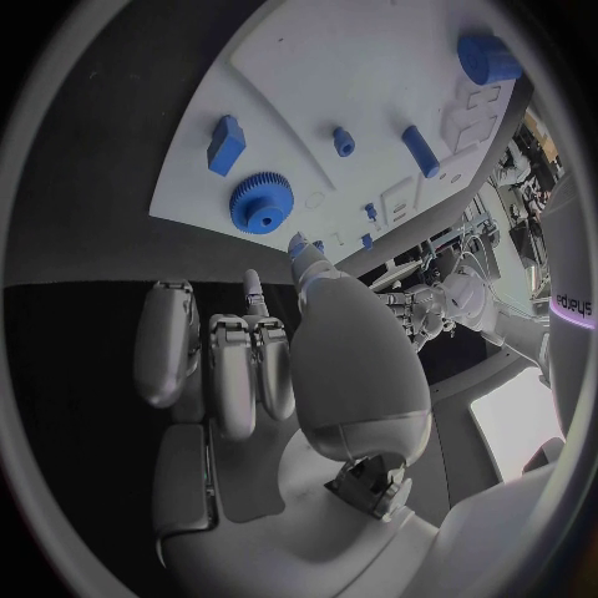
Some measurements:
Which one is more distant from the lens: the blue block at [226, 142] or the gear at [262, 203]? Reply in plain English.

Between the blue block at [226, 142] and the gear at [262, 203], the object deeper in the scene is the gear.

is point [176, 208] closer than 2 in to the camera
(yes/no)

No

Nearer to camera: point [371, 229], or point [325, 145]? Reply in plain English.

Between point [371, 229] and point [325, 145], the lens is nearest to point [325, 145].

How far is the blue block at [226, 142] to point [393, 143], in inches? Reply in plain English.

Straight-line distance, the blue block at [226, 142] to point [393, 143]: 5.4 in.

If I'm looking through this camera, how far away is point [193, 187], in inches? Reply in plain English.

The distance between the camera and point [193, 187] comes out to 4.1 in.

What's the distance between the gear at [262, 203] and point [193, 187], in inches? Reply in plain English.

Between the gear at [262, 203] and point [193, 187], the distance is 2.2 in.

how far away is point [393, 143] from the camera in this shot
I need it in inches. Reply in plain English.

The camera is separated from point [393, 143] by 4.3 in.

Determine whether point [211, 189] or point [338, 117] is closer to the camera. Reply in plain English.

Looking at point [211, 189] and point [338, 117], what sits nearer the lens is point [338, 117].

